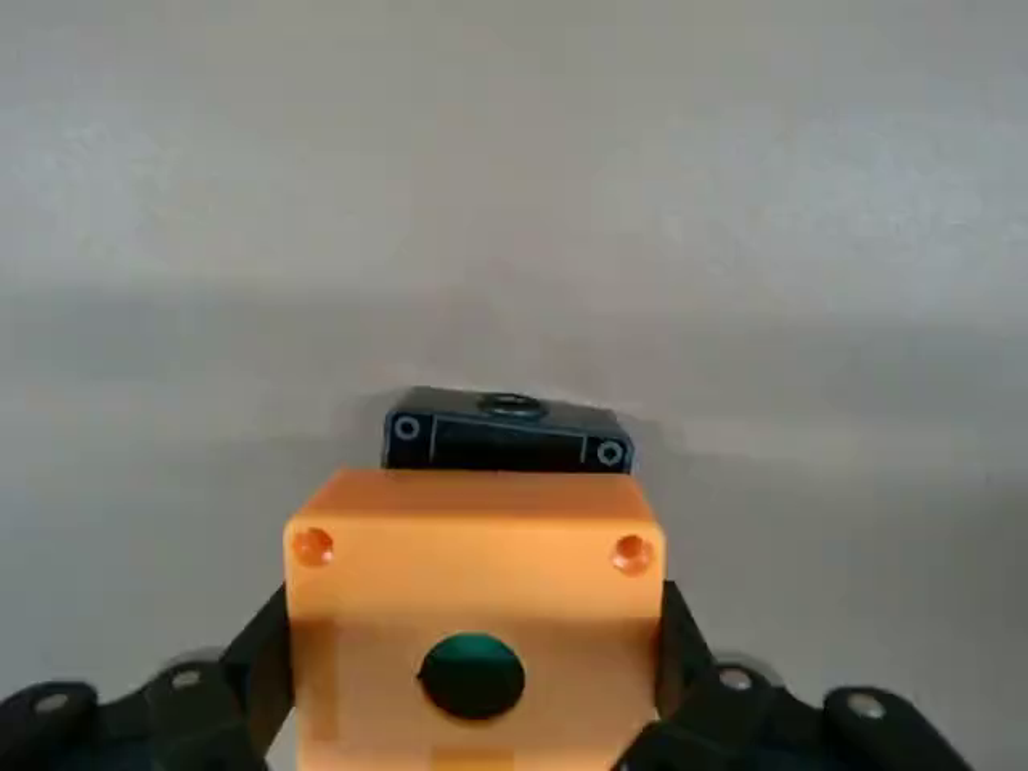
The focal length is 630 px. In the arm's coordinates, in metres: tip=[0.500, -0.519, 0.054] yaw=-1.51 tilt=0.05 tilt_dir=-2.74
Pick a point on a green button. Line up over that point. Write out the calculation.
Green button: pixel (474, 672)
Going straight down, the gripper lands at: (483, 596)
Gap right in the picture ≈ -0.001 m
Gap up in the picture ≈ -0.002 m
Picture right, in the arm's axes = (cos(yaw), sin(yaw)) = (cos(-1.51), sin(-1.51)) = (0.061, -0.998)
Picture up, in the arm's axes = (-sin(yaw), cos(yaw)) = (0.998, 0.061)
Move = gap right × picture right + gap up × picture up = -0.001 × (0.061, -0.998) + (-0.002) × (0.998, 0.061) = (-0.002, 0.001) m
Goal = tip + move = (0.500, -0.519) + (-0.002, 0.001) = (0.498, -0.518) m
Length of the move = √((-0.002)² + 0.001²) = 0.002 m
Already lined up (within 0.02 m)? 0.002 < 0.02, so yes
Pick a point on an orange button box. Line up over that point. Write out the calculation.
Orange button box: pixel (474, 538)
Going straight down, the gripper lands at: (483, 596)
Gap right in the picture ≈ 0.000 m
Gap up in the picture ≈ 0.028 m
Picture right, in the arm's axes = (cos(yaw), sin(yaw)) = (cos(-1.51), sin(-1.51)) = (0.061, -0.998)
Picture up, in the arm's axes = (-sin(yaw), cos(yaw)) = (0.998, 0.061)
Move = gap right × picture right + gap up × picture up = 0.000 × (0.061, -0.998) + 0.028 × (0.998, 0.061) = (0.028, 0.002) m
Goal = tip + move = (0.500, -0.519) + (0.028, 0.002) = (0.528, -0.517) m
Length of the move = √(0.028² + 0.002²) = 0.028 m
Already lined up (within 0.02 m)? 0.028 ≥ 0.02, so no
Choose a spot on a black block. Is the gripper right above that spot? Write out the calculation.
Black block: pixel (506, 436)
Going straight down, the gripper lands at: (483, 596)
Gap right in the picture ≈ 0.006 m
Gap up in the picture ≈ 0.036 m
Picture right, in the arm's axes = (cos(yaw), sin(yaw)) = (cos(-1.51), sin(-1.51)) = (0.061, -0.998)
Picture up, in the arm's axes = (-sin(yaw), cos(yaw)) = (0.998, 0.061)
Move = gap right × picture right + gap up × picture up = 0.006 × (0.061, -0.998) + 0.036 × (0.998, 0.061) = (0.036, -0.004) m
Goal = tip + move = (0.500, -0.519) + (0.036, -0.004) = (0.536, -0.523) m
Length of the move = √(0.036² + (-0.004)²) = 0.036 m
Lined up (within 0.02 m)? 0.036 ≥ 0.02, so no
